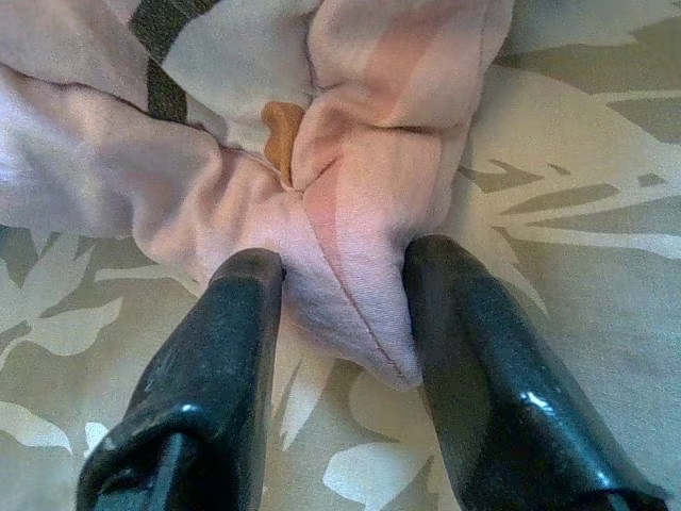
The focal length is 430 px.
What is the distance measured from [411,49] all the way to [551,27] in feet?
0.150

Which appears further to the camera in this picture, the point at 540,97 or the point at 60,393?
the point at 60,393

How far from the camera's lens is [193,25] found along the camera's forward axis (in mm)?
90

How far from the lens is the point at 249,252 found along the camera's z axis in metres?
0.093

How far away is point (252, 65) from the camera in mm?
94

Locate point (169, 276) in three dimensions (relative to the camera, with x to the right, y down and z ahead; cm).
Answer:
(-5.5, 0.8, 14.2)

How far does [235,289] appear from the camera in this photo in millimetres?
73

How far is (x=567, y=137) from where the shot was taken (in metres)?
0.105

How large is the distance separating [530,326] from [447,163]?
49 millimetres

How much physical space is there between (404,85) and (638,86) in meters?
0.060

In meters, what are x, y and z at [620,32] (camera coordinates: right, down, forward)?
(0.070, -0.054, 0.104)

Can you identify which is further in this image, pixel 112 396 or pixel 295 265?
pixel 112 396

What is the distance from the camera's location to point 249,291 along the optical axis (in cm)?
7.3

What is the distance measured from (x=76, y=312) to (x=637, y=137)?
7.28 inches

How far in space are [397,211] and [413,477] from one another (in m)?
0.064

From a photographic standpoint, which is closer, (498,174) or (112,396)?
(498,174)

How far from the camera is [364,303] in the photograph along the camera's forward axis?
9.2 cm

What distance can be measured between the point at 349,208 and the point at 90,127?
73 millimetres

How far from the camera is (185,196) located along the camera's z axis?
0.402 feet

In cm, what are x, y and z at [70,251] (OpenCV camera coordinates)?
(-10.1, 0.0, 16.4)

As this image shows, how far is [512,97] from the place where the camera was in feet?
0.351
